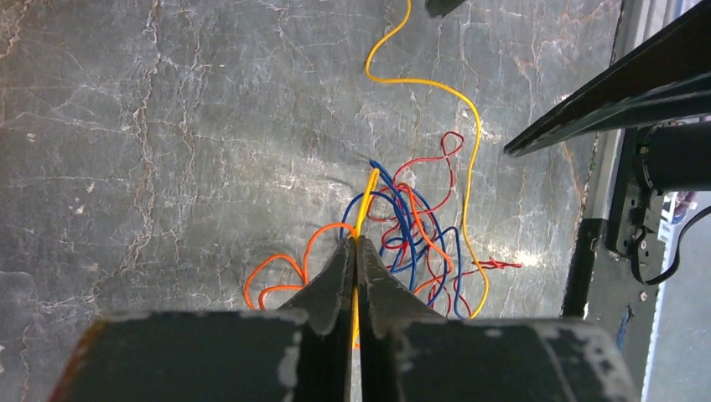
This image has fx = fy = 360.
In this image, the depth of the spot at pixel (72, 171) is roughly 15.5 centimetres.
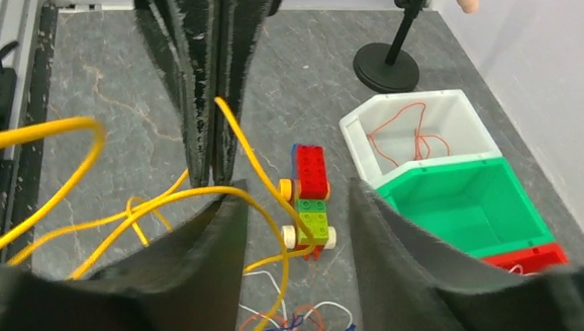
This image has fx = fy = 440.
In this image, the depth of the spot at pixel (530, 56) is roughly 67.8 centimetres.
